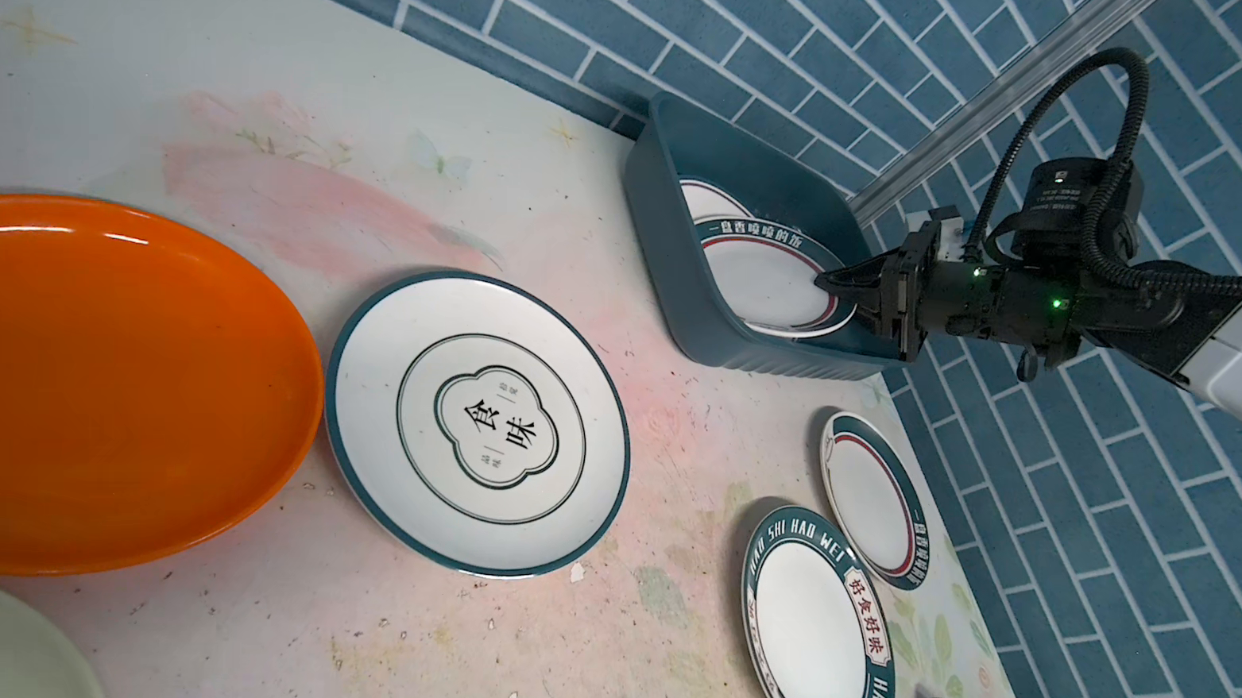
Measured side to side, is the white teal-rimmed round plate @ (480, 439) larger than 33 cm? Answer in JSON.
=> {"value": false}
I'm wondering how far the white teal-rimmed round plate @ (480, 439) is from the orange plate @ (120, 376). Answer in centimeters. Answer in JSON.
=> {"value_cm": 15.4}
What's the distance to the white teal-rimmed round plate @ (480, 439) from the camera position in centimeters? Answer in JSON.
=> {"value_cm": 31.4}
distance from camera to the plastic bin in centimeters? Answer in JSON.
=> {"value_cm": 53.4}
